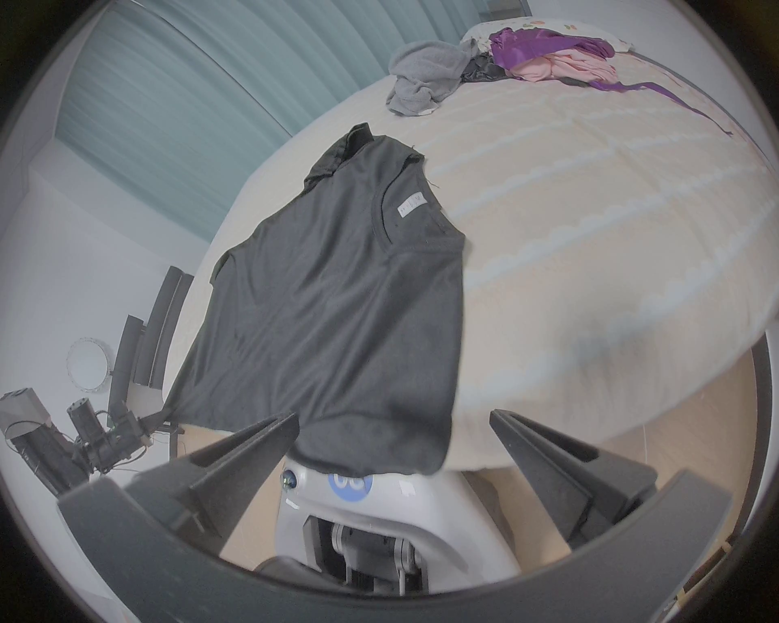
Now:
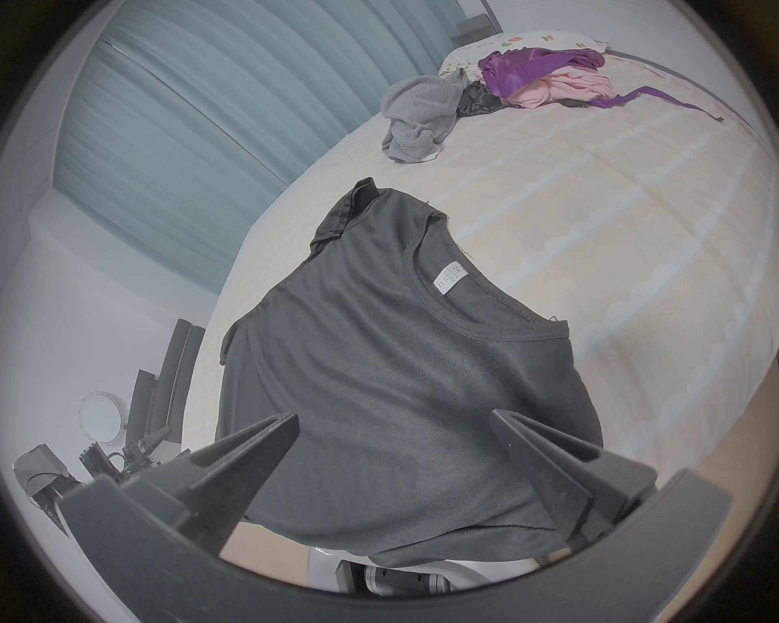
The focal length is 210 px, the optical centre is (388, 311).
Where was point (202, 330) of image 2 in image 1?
[191, 277]
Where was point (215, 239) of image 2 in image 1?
[214, 187]
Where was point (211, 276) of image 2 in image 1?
[206, 224]
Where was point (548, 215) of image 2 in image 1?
[515, 159]
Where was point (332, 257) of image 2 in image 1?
[322, 193]
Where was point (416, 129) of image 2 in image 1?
[417, 85]
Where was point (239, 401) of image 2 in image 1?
[221, 323]
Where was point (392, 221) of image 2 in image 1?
[377, 161]
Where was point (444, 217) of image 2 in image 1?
[422, 158]
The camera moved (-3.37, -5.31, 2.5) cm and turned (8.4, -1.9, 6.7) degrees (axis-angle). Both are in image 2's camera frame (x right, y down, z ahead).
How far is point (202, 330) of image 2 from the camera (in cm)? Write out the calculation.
In image 1: (191, 277)
Lens distortion: too large to triangulate
Depth by eye ≈ 177.0 cm
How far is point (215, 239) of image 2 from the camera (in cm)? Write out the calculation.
In image 1: (214, 187)
Lens distortion: too large to triangulate
Depth by eye ≈ 153.8 cm
